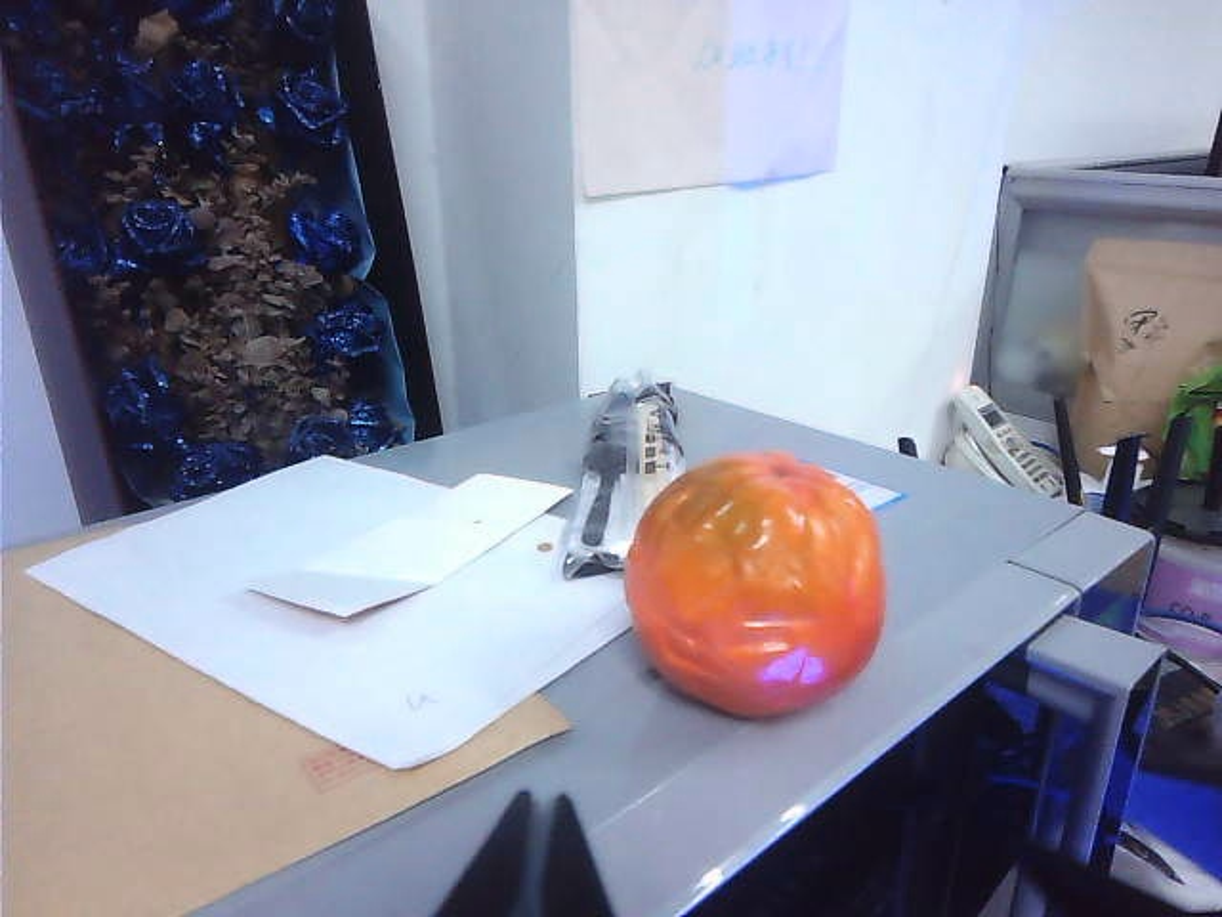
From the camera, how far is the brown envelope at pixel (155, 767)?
About 23.9 centimeters from the camera.
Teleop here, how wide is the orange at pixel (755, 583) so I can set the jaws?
It measures about 7.5 centimeters.
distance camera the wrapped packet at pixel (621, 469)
Close to 42.5 centimeters.
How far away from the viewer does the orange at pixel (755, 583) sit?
I'd say 23.1 centimeters.
